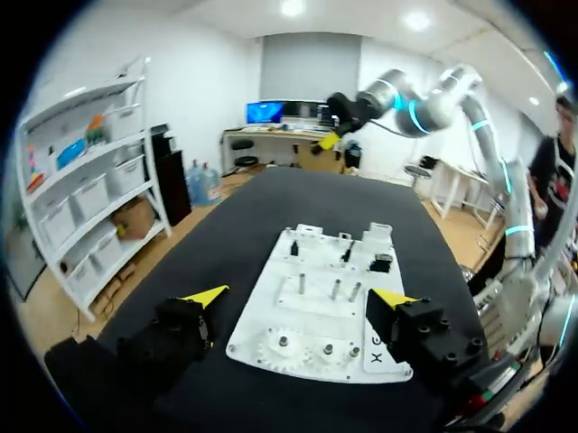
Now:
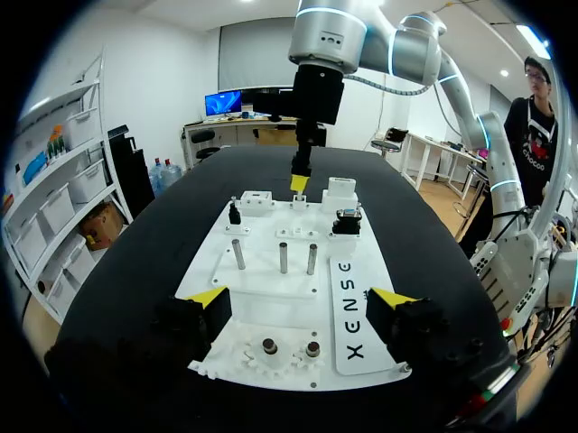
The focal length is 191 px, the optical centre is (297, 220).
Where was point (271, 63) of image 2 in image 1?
[312, 78]
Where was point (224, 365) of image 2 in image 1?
[291, 363]
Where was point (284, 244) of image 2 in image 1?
[338, 281]
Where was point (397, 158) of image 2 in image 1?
[428, 185]
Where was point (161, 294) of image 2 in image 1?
[230, 306]
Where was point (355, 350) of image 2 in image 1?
[376, 356]
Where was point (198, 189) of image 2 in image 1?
[251, 212]
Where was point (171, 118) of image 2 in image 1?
[210, 122]
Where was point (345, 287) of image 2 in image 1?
hidden
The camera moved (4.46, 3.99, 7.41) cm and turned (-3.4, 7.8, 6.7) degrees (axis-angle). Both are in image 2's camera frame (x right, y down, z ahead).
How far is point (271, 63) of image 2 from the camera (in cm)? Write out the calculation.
Match in image 1: (312, 78)
Lens distortion: too large to triangulate
Depth ≈ 231.4 cm
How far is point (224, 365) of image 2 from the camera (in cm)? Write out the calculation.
Match in image 1: (291, 363)
Lens distortion: too large to triangulate
Depth ≈ 11.4 cm
